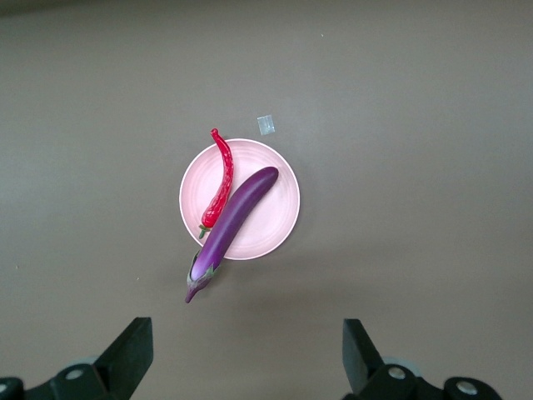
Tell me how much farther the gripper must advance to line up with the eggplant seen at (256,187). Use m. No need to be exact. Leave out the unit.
0.35

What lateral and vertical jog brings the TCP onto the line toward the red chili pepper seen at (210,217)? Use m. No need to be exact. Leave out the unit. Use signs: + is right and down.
-0.09, -0.01

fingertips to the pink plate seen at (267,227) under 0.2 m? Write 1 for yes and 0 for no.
0

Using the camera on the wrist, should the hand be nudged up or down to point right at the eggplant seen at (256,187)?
up

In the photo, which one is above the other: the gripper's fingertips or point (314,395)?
the gripper's fingertips

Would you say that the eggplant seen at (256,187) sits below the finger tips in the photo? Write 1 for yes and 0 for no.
0

